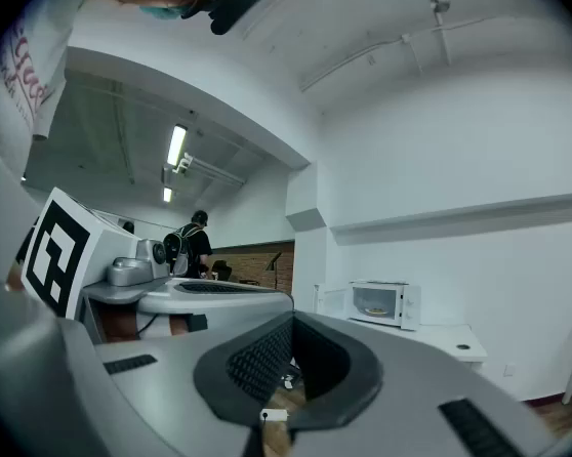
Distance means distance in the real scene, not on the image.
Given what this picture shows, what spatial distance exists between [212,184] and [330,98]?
11.625ft

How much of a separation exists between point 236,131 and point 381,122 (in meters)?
1.360

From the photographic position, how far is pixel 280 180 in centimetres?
233.0

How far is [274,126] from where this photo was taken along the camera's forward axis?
1.267m

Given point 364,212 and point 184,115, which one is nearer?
point 364,212

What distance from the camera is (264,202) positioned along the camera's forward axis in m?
2.485

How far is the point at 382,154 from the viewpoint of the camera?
3.721 ft

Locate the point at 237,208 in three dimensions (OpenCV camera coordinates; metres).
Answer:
(-1.057, -0.438, 3.314)

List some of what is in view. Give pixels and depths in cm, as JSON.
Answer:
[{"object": "microwave", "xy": [383, 303], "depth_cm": 93.2}]

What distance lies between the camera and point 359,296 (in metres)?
1.042

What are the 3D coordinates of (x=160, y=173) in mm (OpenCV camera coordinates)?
(-3148, -1401, 3267)

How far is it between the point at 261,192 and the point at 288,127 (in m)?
1.390

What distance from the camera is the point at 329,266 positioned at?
1.302 metres

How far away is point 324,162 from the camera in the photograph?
1633 mm

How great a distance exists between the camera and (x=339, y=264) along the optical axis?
1.388 meters

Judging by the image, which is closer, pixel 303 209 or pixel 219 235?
pixel 303 209

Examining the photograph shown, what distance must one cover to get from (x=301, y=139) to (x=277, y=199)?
0.947 meters

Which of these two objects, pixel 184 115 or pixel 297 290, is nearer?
pixel 297 290
